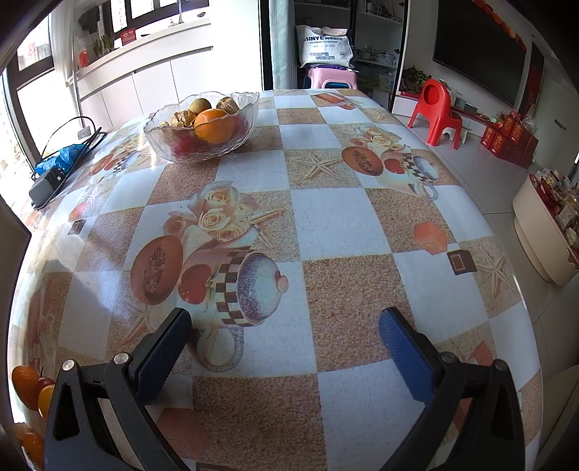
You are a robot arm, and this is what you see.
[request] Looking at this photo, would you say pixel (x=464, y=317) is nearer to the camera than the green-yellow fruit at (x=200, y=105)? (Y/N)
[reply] Y
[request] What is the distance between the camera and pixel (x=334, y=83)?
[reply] about 108.6 centimeters
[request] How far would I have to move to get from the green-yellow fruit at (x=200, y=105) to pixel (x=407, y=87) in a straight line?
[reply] about 218.0 centimeters
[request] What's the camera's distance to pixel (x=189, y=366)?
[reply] about 9.6 centimeters
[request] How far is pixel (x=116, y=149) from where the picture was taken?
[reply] about 24.9 centimeters
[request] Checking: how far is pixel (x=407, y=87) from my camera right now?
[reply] about 141.6 centimeters
